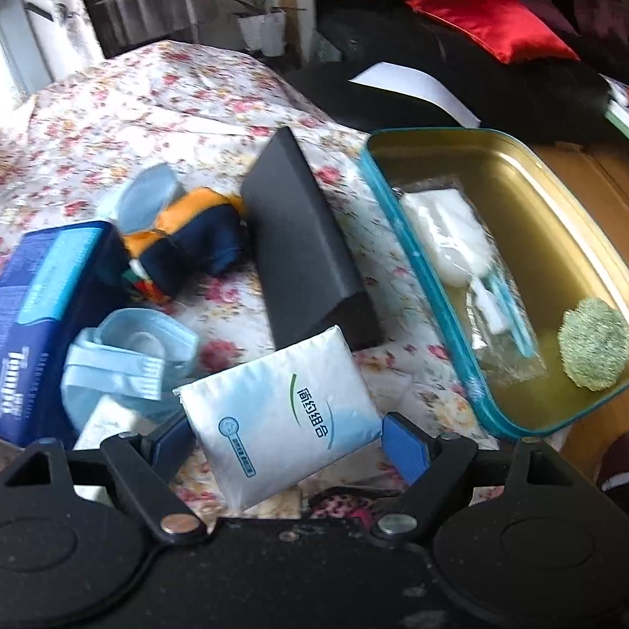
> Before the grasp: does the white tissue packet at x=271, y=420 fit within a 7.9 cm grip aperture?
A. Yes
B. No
A.
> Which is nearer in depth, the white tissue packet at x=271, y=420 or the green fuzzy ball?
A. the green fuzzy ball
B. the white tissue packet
B.
